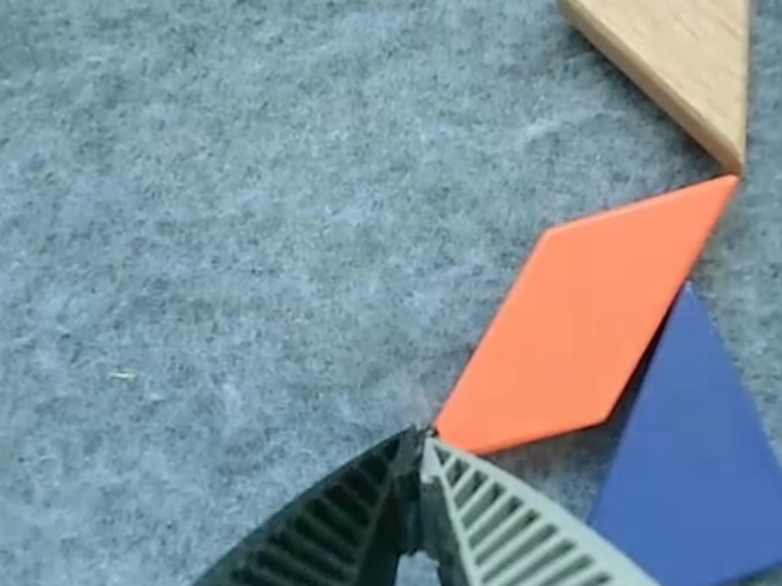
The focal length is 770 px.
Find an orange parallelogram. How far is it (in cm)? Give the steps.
Position in the image: (585, 317)
Opposite edges: (520, 269), (650, 342)
Size in the image = √((650 - 520)² + (342 - 269)²) = 149 px
Actual size ≈ 2.6 cm
Distance from the camera = focal length × actual size / size in the image = 770 × 2.6 / 149 = 13.4 cm
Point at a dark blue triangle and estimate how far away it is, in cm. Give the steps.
Position in the image: (695, 442)
Opposite edges: (600, 490), (757, 416)
Size in the image = √((757 - 600)² + (490 - 416)²) = 174 px
Actual size ≈ 2.8 cm
Distance from the camera = focal length × actual size / size in the image = 770 × 2.8 / 174 = 12.4 cm
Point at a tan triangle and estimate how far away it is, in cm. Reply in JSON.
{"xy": [674, 35], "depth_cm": 13.7}
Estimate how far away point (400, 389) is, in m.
0.146
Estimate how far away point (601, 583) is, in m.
0.091
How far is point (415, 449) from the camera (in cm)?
12.6
